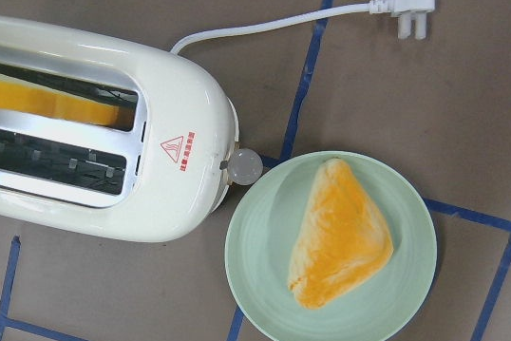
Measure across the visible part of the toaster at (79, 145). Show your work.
Physical size: about 12.8 cm
Endpoints: (64, 229), (100, 35)
Size in pixels = sqrt((100 - 64)^2 + (229 - 35)^2) = 197 px
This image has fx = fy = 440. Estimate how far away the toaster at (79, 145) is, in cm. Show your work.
Depth = focal length * physical size / size in pixels = 440 * 12.8 / 197 = 28.6 cm
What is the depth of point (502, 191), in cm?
42.2
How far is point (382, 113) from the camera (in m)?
0.419
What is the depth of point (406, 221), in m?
0.422
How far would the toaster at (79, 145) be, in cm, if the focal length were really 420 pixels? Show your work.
Depth = focal length * physical size / size in pixels = 420 * 12.8 / 197 = 27.3 cm
